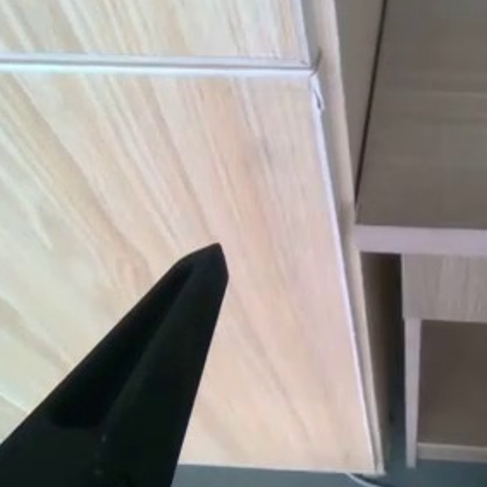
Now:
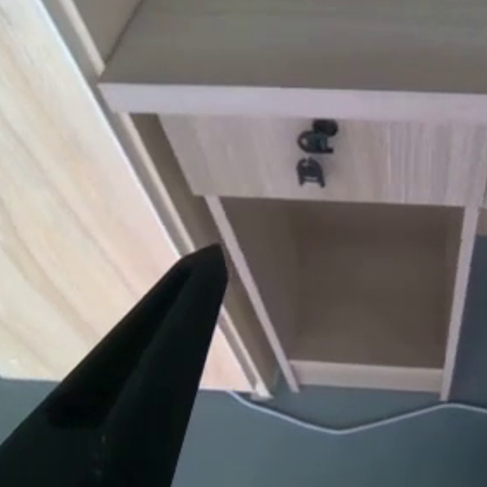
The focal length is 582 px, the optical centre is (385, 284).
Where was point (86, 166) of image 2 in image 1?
[294, 295]
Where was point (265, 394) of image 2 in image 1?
[380, 471]
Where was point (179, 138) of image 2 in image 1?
[415, 274]
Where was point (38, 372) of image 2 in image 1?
hidden
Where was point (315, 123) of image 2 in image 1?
out of view
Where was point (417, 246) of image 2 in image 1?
out of view
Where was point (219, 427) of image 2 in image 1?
out of view
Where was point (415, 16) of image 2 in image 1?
out of view
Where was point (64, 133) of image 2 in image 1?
[283, 266]
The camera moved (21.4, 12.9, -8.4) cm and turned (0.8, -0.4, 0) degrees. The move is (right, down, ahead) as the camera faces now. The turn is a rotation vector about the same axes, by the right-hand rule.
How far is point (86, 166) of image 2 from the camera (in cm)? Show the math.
In image 1: (294, 295)
Lens distortion: small
With the camera's turn undone = (294, 295) rotated by (-0.8, 0.4, 0) degrees = (298, 303)
Parallax in x = 298 - 86 = 212 px
Pixels from centre = 298 - 385 = -87 px
Depth = (focal length × move right - pixels from centre × move ahead) / parallax = (582 × 21.4 - (-87) × (-8.4)) / 212 = (12454.8 - 730.8) / 212 = 11724 / 212 = 55.3 cm
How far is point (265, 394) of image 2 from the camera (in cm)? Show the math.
In image 1: (380, 471)
Lens distortion: small
With the camera's turn undone = (380, 471) rotated by (-0.8, 0.4, 0) degrees = (384, 480)
Parallax in x = 384 - 265 = 119 px
Pixels from centre = 384 - 385 = -1 px
Depth = (focal length × move right - pixels from centre × move ahead) / parallax = (582 × 21.4 - (-1) × (-8.4)) / 119 = (12454.8 - 8.4) / 119 = 12446.4 / 119 = 104.6 cm
